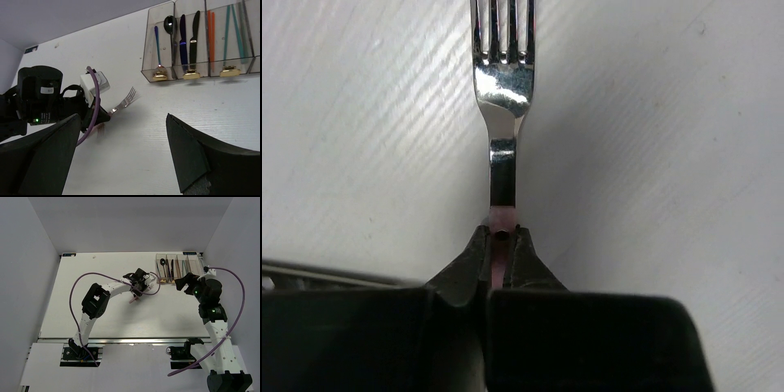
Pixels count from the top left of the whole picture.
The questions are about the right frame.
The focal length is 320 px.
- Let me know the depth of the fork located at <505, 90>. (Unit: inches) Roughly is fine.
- It's about 5 inches away.
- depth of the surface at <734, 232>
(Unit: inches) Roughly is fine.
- It's 6 inches away.
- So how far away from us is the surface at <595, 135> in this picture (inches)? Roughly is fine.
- The surface at <595, 135> sits about 5 inches away.
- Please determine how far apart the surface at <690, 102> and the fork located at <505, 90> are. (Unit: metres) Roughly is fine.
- Roughly 0.08 metres in a straight line.
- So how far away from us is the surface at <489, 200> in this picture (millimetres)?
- I'd say 135 millimetres.
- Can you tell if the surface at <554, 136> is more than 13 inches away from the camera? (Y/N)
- N.
